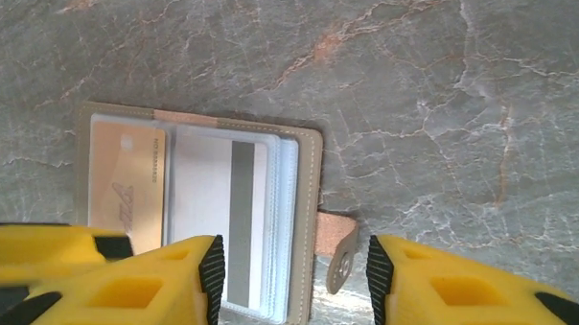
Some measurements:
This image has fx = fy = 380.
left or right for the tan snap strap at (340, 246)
right
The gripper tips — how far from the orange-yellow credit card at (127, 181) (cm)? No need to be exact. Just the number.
16
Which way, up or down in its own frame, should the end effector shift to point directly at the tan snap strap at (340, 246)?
down
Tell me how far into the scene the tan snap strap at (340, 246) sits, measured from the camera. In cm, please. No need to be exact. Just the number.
17
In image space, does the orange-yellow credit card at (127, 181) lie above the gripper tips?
yes
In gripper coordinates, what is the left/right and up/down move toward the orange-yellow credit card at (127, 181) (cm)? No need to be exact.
left by 10, down by 6
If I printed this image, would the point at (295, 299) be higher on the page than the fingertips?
no
